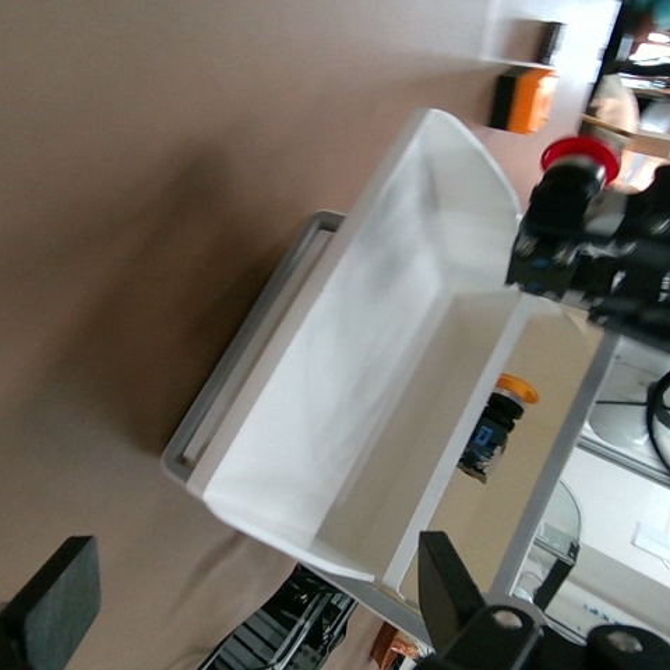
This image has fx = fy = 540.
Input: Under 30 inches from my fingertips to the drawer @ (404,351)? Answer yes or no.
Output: yes
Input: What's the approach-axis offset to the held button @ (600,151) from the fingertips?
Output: approx. 175 millimeters
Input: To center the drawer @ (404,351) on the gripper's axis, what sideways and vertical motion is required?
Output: right 96 millimeters and up 30 millimeters
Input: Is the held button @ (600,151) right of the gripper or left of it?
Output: right
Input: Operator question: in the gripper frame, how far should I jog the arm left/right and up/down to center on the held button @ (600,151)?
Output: right 194 millimeters and up 162 millimeters
